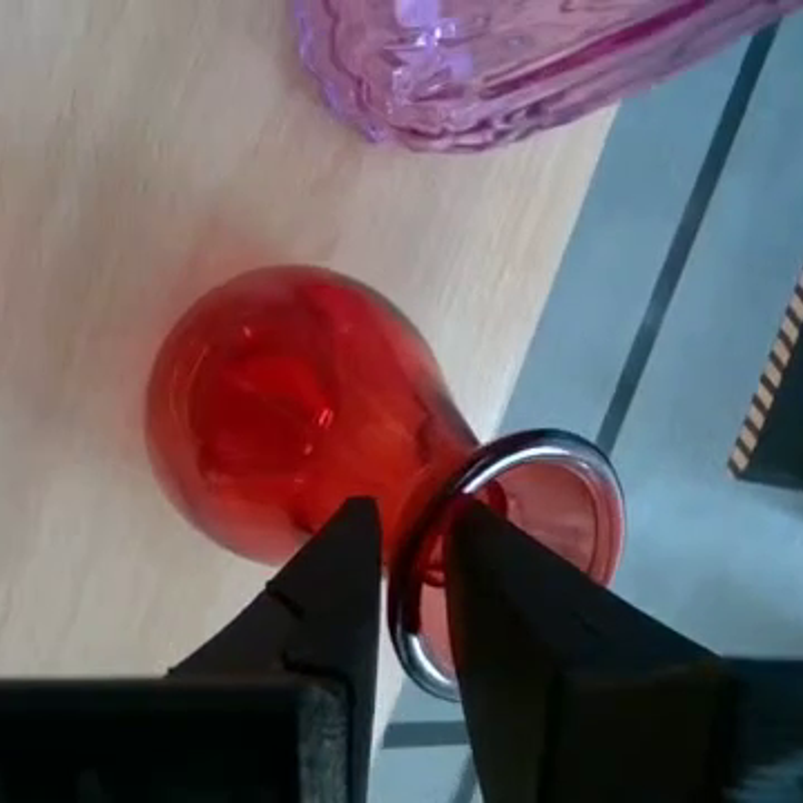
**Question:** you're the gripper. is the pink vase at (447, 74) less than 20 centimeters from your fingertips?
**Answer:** yep

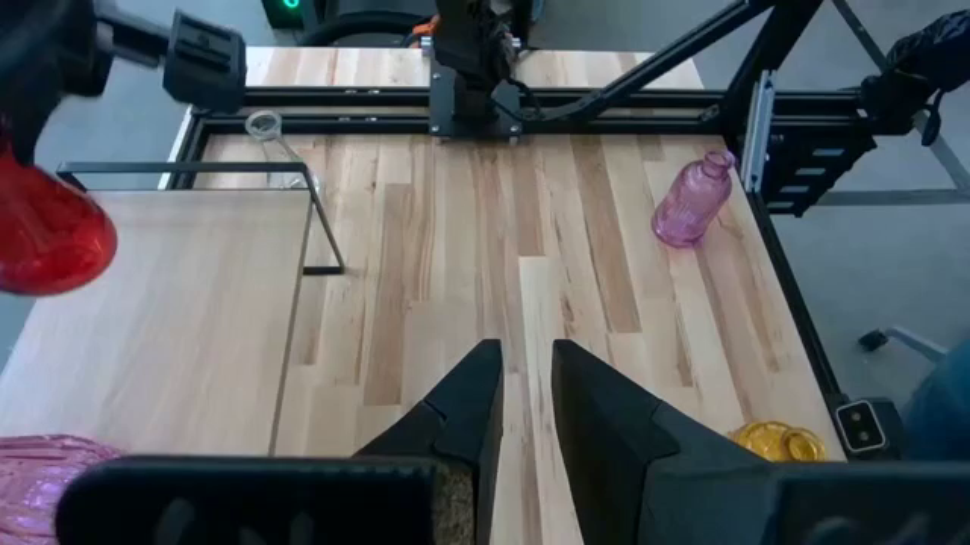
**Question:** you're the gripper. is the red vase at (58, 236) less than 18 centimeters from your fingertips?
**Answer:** nope

